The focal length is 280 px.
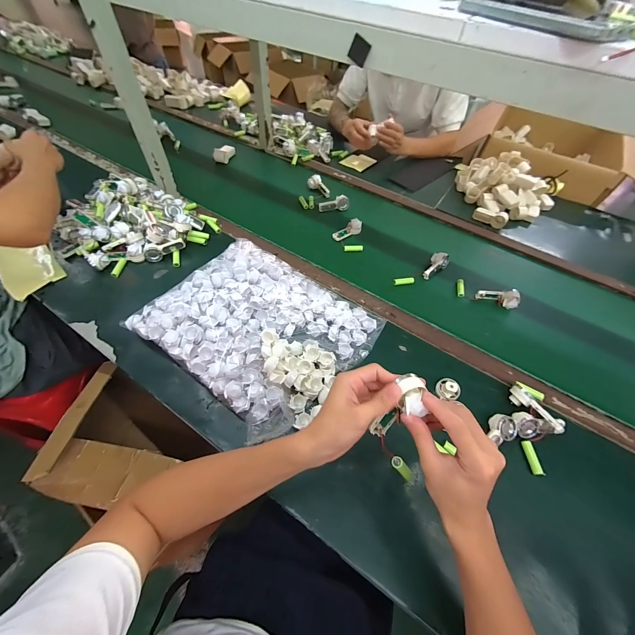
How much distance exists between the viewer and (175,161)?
1000mm

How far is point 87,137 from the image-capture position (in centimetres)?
112.4

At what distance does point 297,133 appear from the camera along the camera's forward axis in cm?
107.8

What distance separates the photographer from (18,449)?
1.07 metres

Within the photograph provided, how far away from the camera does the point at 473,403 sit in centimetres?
53.7

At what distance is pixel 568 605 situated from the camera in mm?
371

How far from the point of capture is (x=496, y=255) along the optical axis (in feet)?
2.73

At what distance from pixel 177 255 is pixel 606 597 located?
97.4 cm

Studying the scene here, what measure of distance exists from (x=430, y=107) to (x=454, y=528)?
1252 mm

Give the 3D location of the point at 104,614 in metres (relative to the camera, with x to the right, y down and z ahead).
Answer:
(-0.162, 0.226, 0.211)

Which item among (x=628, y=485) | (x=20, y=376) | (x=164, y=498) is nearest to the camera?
(x=164, y=498)

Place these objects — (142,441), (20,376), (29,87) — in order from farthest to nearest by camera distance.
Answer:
(29,87) > (142,441) > (20,376)

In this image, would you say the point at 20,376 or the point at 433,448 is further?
the point at 20,376

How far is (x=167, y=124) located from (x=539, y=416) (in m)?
1.51

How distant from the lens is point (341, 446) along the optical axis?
29.6 centimetres

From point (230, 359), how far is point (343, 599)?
419 millimetres

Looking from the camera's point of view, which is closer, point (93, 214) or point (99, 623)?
point (99, 623)

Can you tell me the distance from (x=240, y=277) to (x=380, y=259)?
378 mm

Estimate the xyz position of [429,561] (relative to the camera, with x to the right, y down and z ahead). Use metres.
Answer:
(0.163, 0.355, 0.403)

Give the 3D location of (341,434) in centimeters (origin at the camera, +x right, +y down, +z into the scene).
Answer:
(2.5, 12.3, 29.2)

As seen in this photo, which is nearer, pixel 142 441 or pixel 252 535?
pixel 252 535

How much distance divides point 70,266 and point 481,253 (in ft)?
3.68

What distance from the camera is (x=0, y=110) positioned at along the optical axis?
3.782ft
